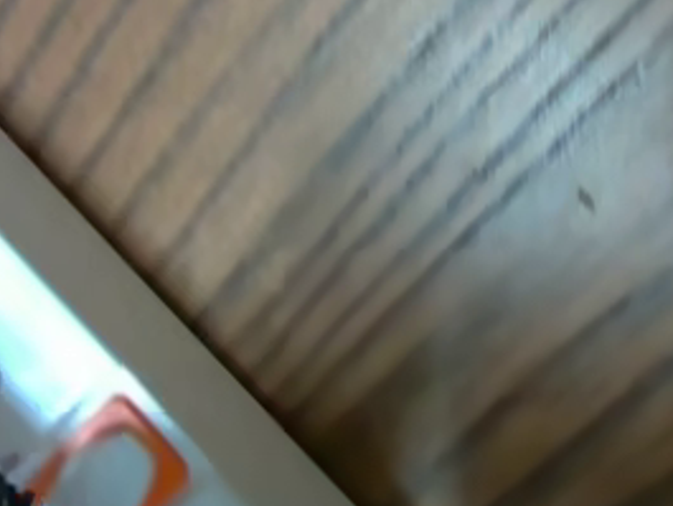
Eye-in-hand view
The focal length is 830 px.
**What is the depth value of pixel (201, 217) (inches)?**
5.1in.

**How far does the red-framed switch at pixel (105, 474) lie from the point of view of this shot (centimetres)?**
11.6cm.

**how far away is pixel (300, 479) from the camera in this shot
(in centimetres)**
12.2cm.

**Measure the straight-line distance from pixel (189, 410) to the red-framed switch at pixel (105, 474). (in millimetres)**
13mm.

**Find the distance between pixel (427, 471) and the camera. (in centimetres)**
12.1cm.

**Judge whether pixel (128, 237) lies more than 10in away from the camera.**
Nope.

